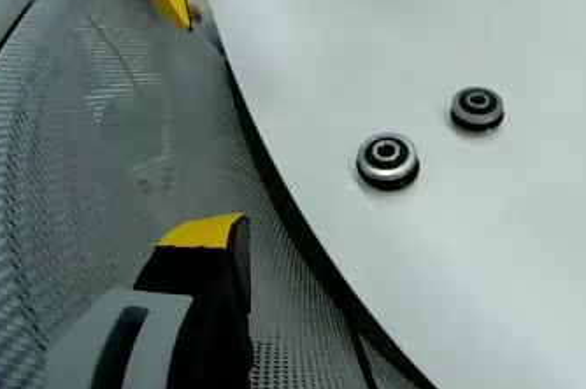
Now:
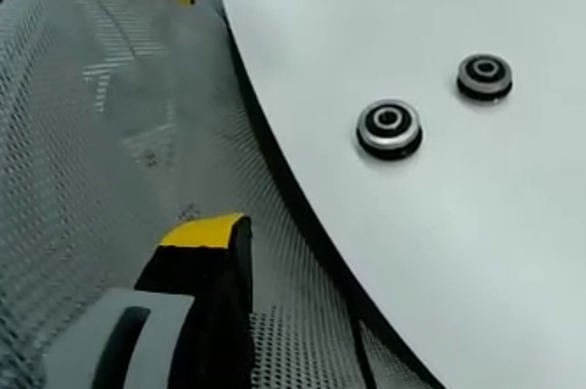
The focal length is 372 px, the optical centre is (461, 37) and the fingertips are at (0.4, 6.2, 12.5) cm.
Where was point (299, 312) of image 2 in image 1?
[303, 333]
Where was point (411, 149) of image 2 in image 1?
[408, 180]
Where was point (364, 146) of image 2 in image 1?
[363, 177]
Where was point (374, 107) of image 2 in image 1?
[373, 140]
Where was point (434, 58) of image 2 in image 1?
[426, 91]
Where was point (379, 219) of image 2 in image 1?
[380, 247]
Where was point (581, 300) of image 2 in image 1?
[576, 318]
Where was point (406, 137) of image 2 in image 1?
[404, 169]
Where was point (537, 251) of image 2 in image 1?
[532, 274]
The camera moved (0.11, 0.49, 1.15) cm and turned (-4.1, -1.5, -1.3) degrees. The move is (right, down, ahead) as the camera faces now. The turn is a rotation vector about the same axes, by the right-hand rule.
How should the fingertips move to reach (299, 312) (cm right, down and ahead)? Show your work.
Same point in image 1: (303, 333)
Lens distortion: too large to triangulate
Depth by eye ~ 13.5 cm
Right of the camera ~ -8.1 cm
Down from the camera ~ 13.9 cm
Offset = (right, down, depth) - fingertips = (-8.1, 13.9, 13.5) - (0.4, 6.2, 12.5) = (-8.5, 7.7, 1.0) cm
Would closing now pinch that exact spot? no
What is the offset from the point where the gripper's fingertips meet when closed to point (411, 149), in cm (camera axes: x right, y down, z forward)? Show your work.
Same point in image 1: (408, 180)
Lens distortion: small
Without the rotation = (408, 180) rotated by (4.1, 1.5, 1.3) degrees = (416, 149)
Disparity in x = 416 - 411 = 5 px, too small to triangulate
Depth by eye ~ 23.3 cm
Right of the camera ~ -3.2 cm
Down from the camera ~ 7.3 cm
Offset = (right, down, depth) - fingertips = (-3.2, 7.3, 23.3) - (0.4, 6.2, 12.5) = (-3.6, 1.1, 10.8) cm
Would closing now pinch that exact spot? no
